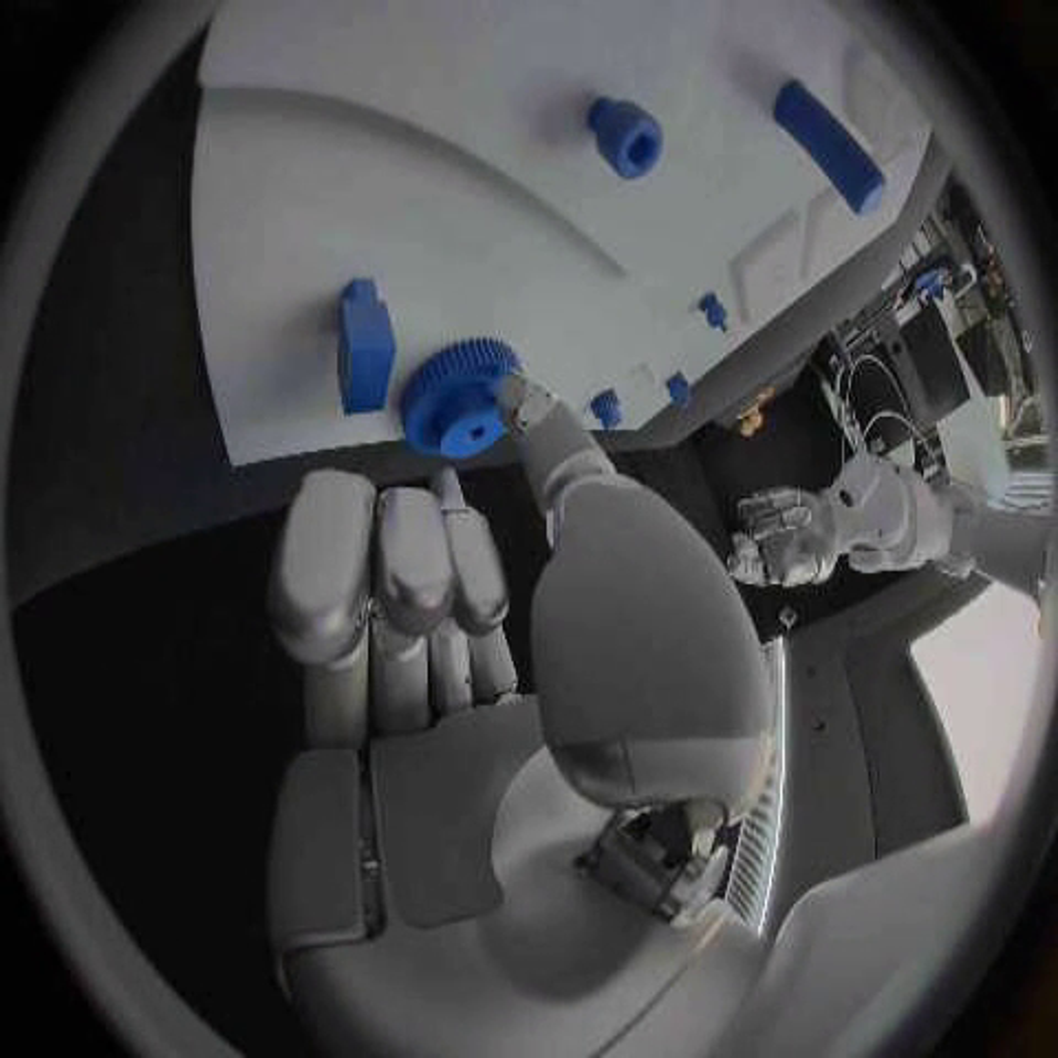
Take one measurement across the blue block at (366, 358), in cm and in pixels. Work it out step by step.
True size: about 3.2 cm
Edges: (366, 278), (366, 413)
Size in pixels = 413 - 278 = 135 px
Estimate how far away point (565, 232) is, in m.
0.084
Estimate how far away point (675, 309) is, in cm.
15.1
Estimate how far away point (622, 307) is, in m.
0.134
